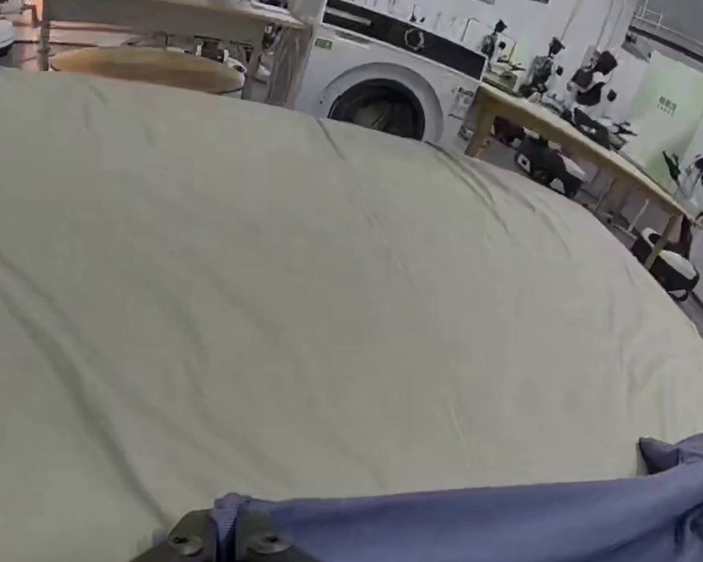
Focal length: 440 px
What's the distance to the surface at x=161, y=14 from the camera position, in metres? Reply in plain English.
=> The distance between the lens and the surface at x=161, y=14 is 1.103 metres.
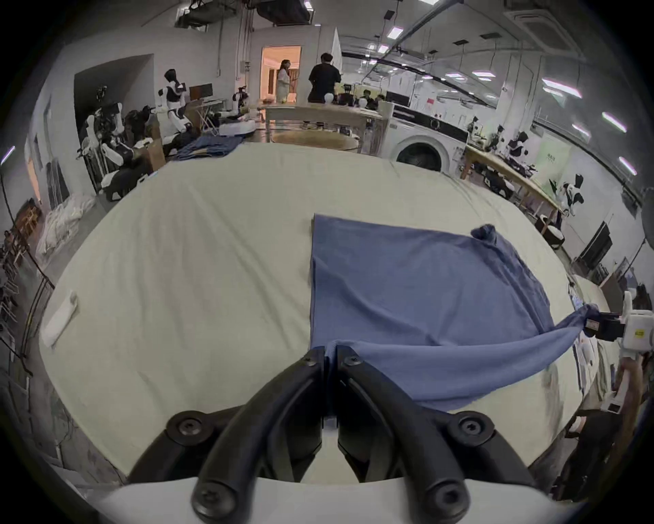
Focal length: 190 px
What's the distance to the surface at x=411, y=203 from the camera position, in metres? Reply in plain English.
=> The distance between the lens and the surface at x=411, y=203 is 0.514 metres.
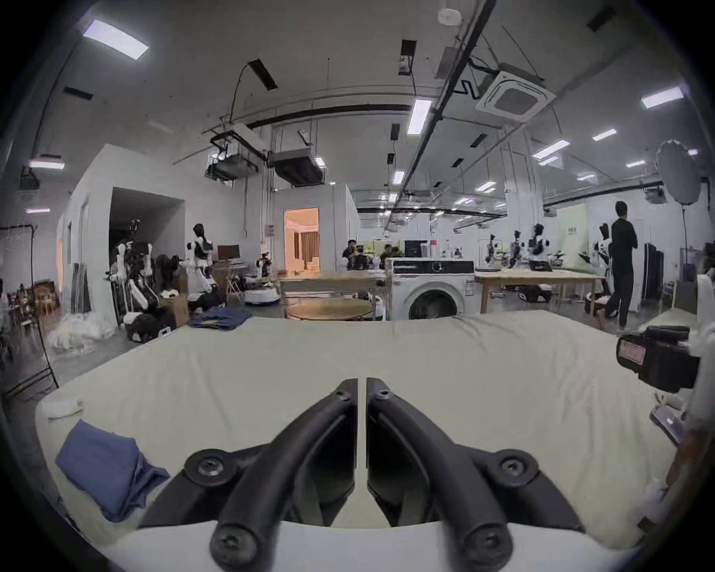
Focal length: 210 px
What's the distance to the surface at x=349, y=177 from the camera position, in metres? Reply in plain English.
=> The distance between the lens and the surface at x=349, y=177 is 8.139 metres.
